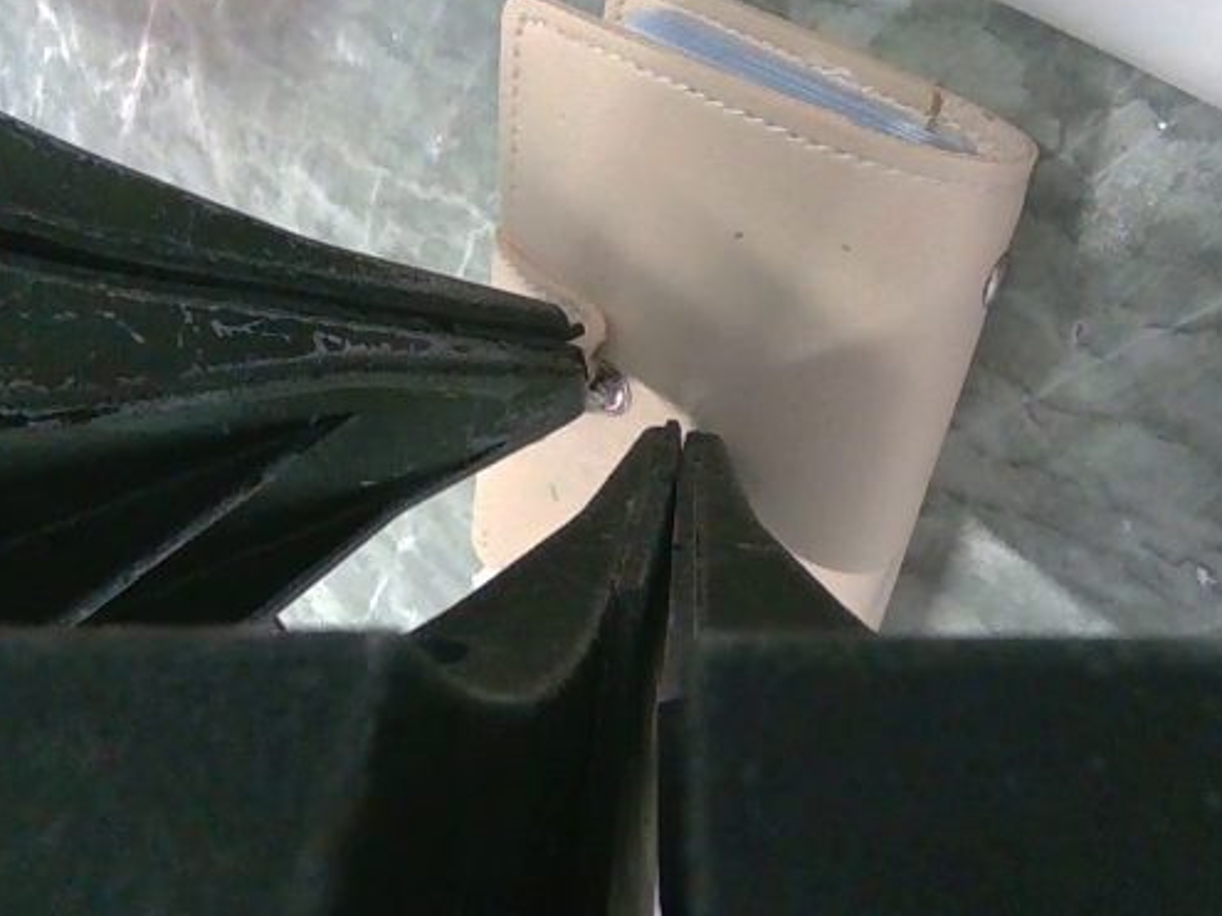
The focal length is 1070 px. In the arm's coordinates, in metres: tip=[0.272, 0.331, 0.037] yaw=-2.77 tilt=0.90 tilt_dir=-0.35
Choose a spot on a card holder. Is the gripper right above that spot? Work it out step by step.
Card holder: pixel (766, 198)
Where the gripper would land: (800, 400)
Gap right in the picture ≈ 0.011 m, ignoring height (the point only appears left of the landing spot because of the viewpoint)
Gap up in the picture ≈ 0.036 m
Picture right, in the arm's axes = (cos(yaw), sin(yaw)) = (cos(-2.77), sin(-2.77)) = (-0.932, -0.363)
Picture up, in the arm's axes = (-sin(yaw), cos(yaw)) = (0.363, -0.932)
Move = gap right × picture right + gap up × picture up = 0.011 × (-0.932, -0.363) + 0.036 × (0.363, -0.932) = (0.003, -0.038) m
New position = tip + move = (0.272, 0.331) + (0.003, -0.038) = (0.275, 0.293) m
Distance to move = √(0.003² + (-0.038)²) = 0.038 m
Lined up (within 0.02 m)? 0.038 ≥ 0.02, so no
